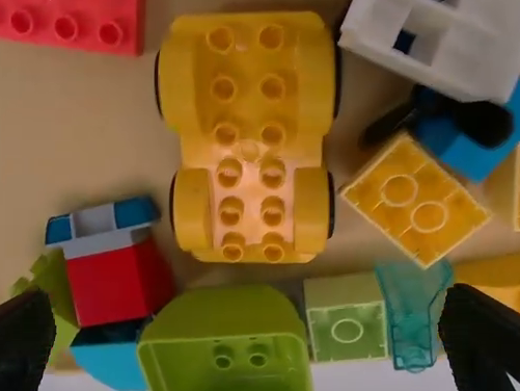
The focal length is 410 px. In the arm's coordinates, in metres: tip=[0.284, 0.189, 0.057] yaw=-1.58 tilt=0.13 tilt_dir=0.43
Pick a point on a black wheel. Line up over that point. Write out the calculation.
Black wheel: pixel (331, 179)
Going straight down, the gripper lands at: (257, 198)
Offset right in the picture: about 0.028 m
Offset up in the picture: about 0.006 m
Picture right, in the arm's axes = (cos(yaw), sin(yaw)) = (cos(-1.58), sin(-1.58)) = (-0.009, -1.000)
Picture up, in the arm's axes = (-sin(yaw), cos(yaw)) = (1.000, -0.009)
Move = offset right * picture right + offset up * picture up = 0.028 * (-0.009, -1.000) + 0.006 * (1.000, -0.009) = (0.006, -0.028) m
New position = tip + move = (0.284, 0.189) + (0.006, -0.028) = (0.290, 0.161) m
Length of the move = sqrt(0.006^2 + (-0.028)^2) = 0.029 m
Lined up to begin with (within 0.02 m)? 0.029 >= 0.02, so no
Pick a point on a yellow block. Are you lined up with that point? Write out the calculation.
Yellow block: pixel (405, 193)
Going straight down, the gripper lands at: (257, 198)
Offset right in the picture: about 0.055 m
Offset up in the picture: about 0.003 m
Picture right, in the arm's axes = (cos(yaw), sin(yaw)) = (cos(-1.58), sin(-1.58)) = (-0.009, -1.000)
Picture up, in the arm's axes = (-sin(yaw), cos(yaw)) = (1.000, -0.009)
Move = offset right * picture right + offset up * picture up = 0.055 * (-0.009, -1.000) + 0.003 * (1.000, -0.009) = (0.003, -0.055) m
New position = tip + move = (0.284, 0.189) + (0.003, -0.055) = (0.287, 0.134) m
Length of the move = sqrt(0.003^2 + (-0.055)^2) = 0.055 m
Lined up (within 0.02 m)? 0.055 >= 0.02, so no
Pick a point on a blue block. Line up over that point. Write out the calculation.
Blue block: pixel (103, 349)
Going straight down, the gripper lands at: (257, 198)
Offset right in the picture: about -0.066 m
Offset up in the picture: about -0.072 m
Picture right, in the arm's axes = (cos(yaw), sin(yaw)) = (cos(-1.58), sin(-1.58)) = (-0.009, -1.000)
Picture up, in the arm's axes = (-sin(yaw), cos(yaw)) = (1.000, -0.009)
Move = offset right * picture right + offset up * picture up = -0.066 * (-0.009, -1.000) + (-0.072) * (1.000, -0.009) = (-0.071, 0.067) m
New position = tip + move = (0.284, 0.189) + (-0.071, 0.067) = (0.213, 0.256) m
Length of the move = sqrt((-0.071)^2 + 0.067^2) = 0.098 m
Lined up to begin with (within 0.02 m)? 0.098 >= 0.02, so no
